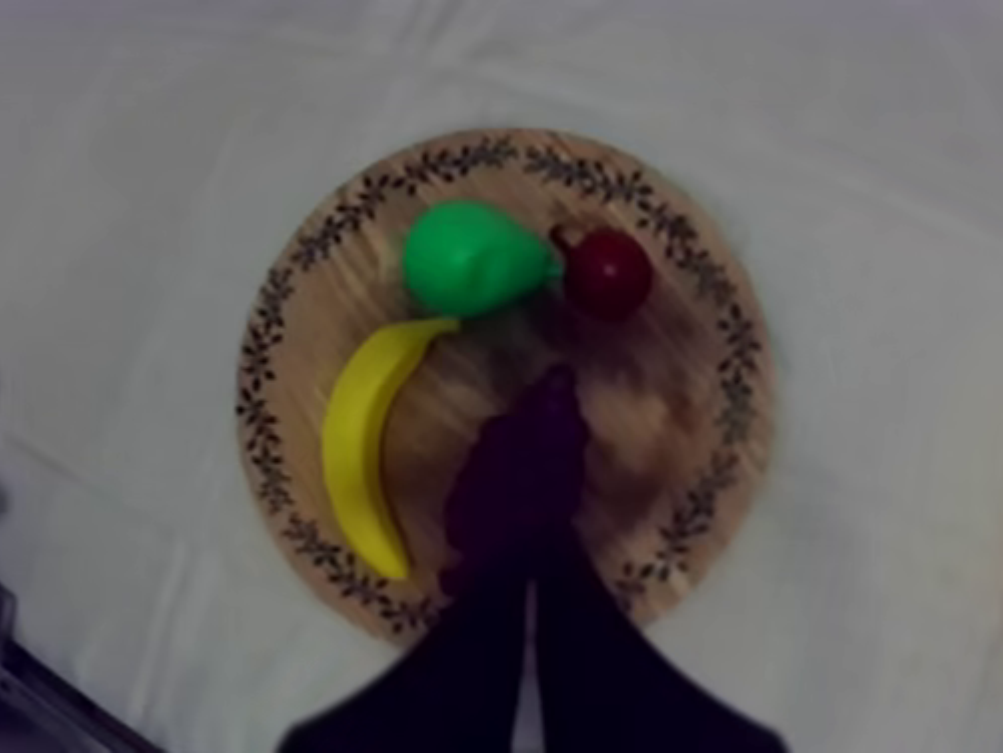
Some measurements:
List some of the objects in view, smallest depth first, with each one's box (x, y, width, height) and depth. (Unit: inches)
- green pear: [402, 200, 161, 116]; 15.0 in
- red cherry: [551, 226, 102, 96]; 15.3 in
- yellow banana: [322, 318, 136, 261]; 15.9 in
- round wooden plate: [236, 128, 535, 515]; 16.4 in

